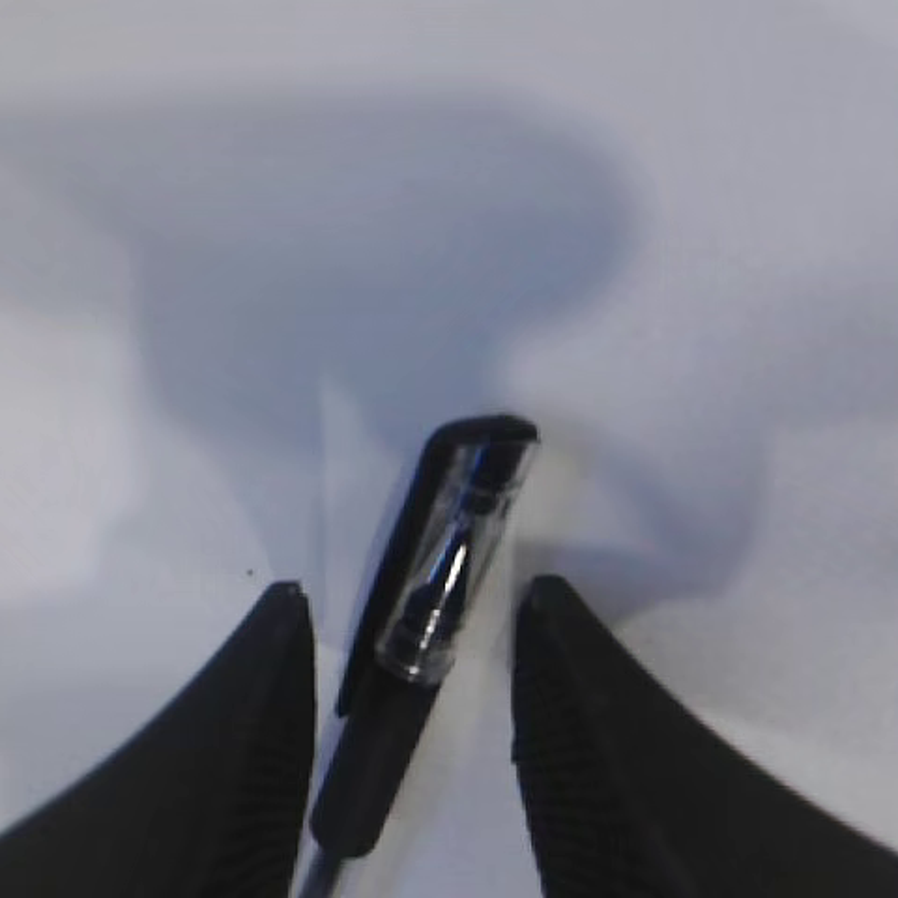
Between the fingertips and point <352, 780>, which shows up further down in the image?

point <352, 780>

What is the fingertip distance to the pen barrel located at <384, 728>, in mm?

16mm

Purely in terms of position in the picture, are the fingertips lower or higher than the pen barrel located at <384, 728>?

higher

